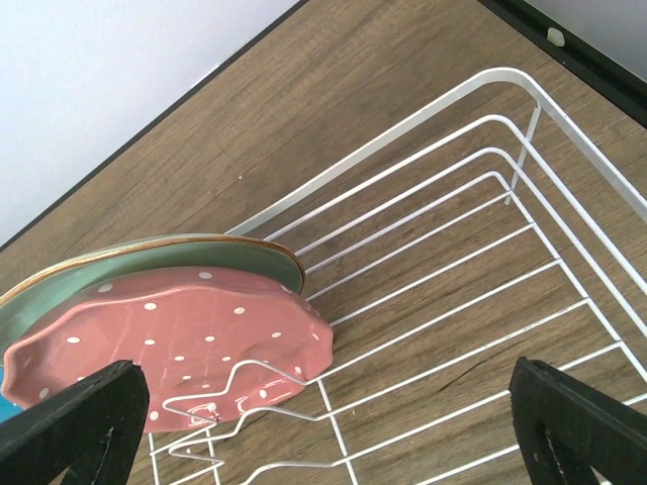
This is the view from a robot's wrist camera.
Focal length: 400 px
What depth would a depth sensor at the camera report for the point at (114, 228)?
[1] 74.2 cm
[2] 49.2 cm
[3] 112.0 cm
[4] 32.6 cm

[2] 49.2 cm

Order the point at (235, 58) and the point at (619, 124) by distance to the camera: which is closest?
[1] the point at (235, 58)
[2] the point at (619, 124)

[2] the point at (619, 124)

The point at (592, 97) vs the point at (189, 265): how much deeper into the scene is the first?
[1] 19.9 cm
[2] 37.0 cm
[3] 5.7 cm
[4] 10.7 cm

[4] 10.7 cm

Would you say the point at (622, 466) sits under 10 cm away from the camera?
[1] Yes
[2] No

[1] Yes

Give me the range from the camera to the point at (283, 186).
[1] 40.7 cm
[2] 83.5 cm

[1] 40.7 cm

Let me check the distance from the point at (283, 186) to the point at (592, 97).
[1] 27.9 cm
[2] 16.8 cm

[1] 27.9 cm

